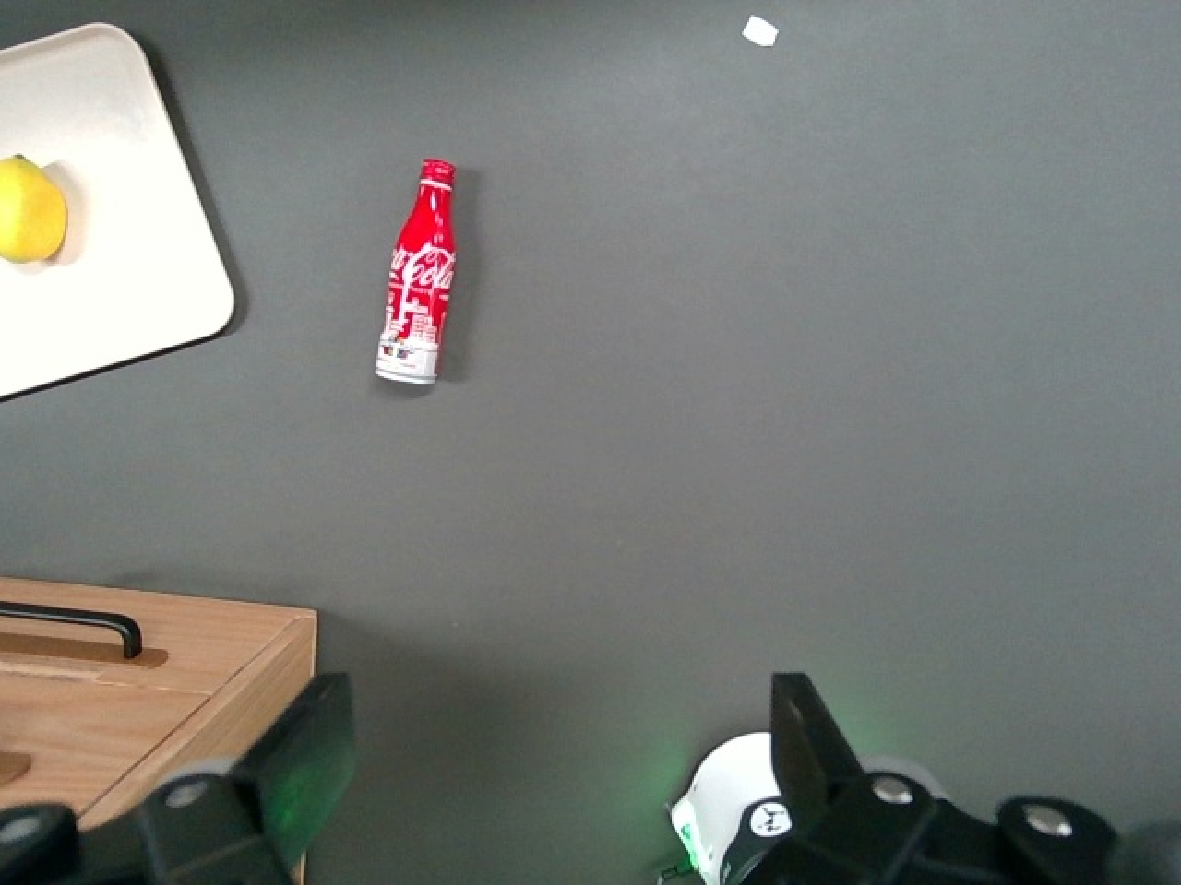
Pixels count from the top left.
**The lemon: which way does the coke bottle have to move to get there, right or left?**
left

**In this photo, with respect to the tray seen at (131, 220), does the coke bottle appear left or right?**
right

**Is the coke bottle wider than 100 mm in width?**
no

